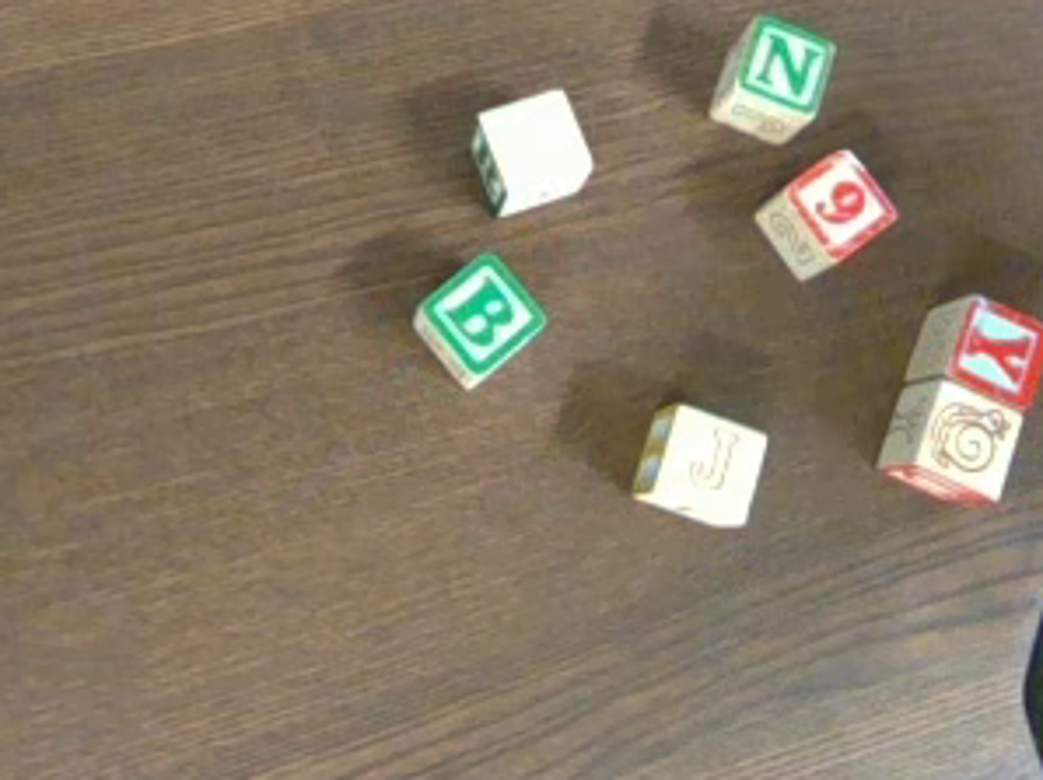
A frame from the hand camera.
> right or left: where does the pale block seen at column 530, row 148 have to go to get to the pale outlined cube seen at column 701, row 452?
A: right
B: left
A: right
> Is the pale block seen at column 530, row 148 too wide to fit between gripper fingers that open to 9 cm?
A: Yes
B: No
B: No
> With respect to the image's vertical axis, is the pale outlined cube seen at column 701, row 452 displaced down or up from the pale block seen at column 530, row 148?
A: up
B: down
B: down
> Would the pale outlined cube seen at column 701, row 452 turn out too wide for fingers spreading to 2 cm?
A: No
B: Yes
B: Yes
